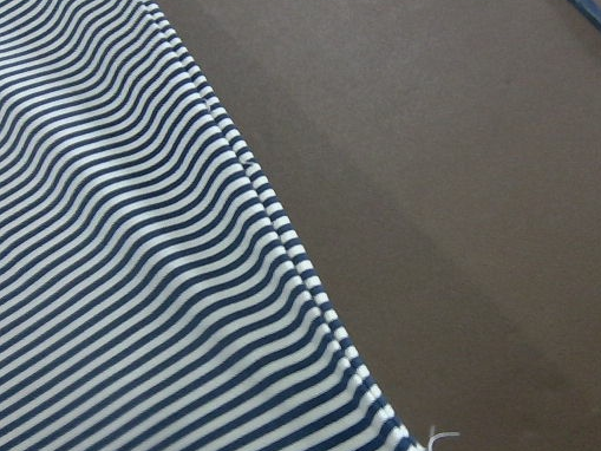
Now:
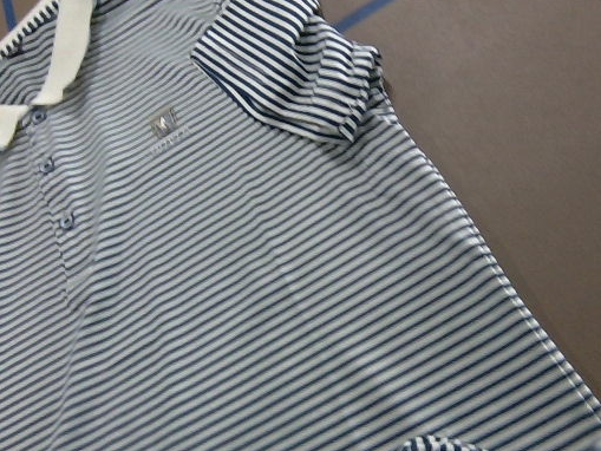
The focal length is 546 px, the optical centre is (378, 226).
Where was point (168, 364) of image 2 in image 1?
out of view
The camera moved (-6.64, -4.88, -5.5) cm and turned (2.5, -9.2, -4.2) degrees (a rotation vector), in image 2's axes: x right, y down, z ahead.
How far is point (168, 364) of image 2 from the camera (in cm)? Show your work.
Match in image 1: out of view, so can't triangulate
Depth ≈ 32.8 cm
